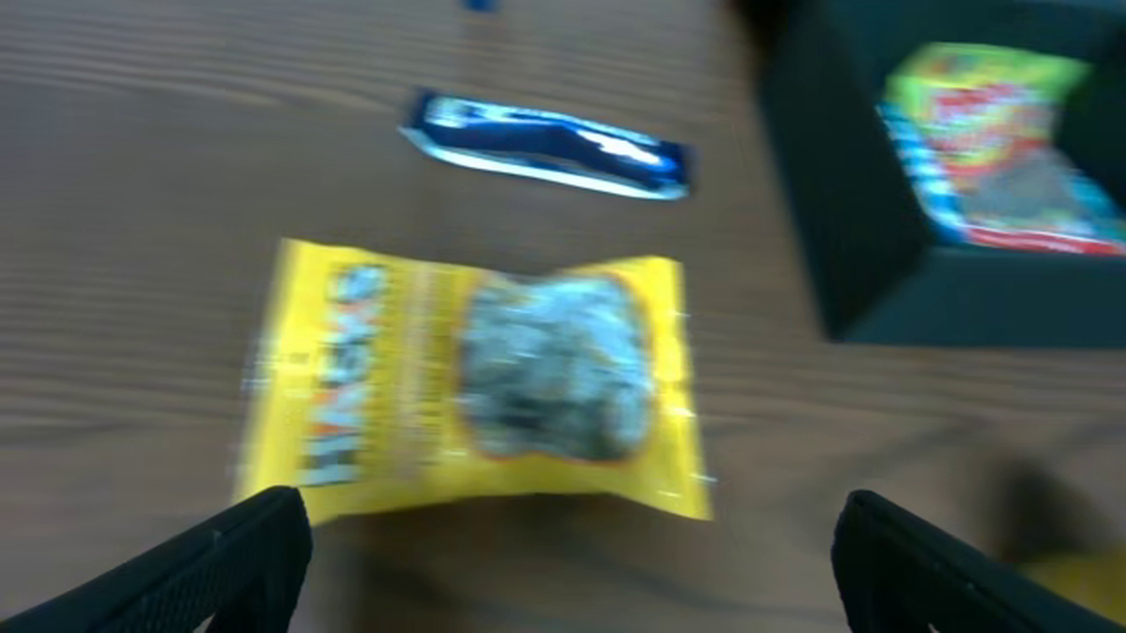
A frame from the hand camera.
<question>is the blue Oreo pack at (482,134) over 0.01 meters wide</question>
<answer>yes</answer>
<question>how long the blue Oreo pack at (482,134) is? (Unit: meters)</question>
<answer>0.145 meters</answer>
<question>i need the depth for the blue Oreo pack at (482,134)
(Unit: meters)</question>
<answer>0.287 meters</answer>
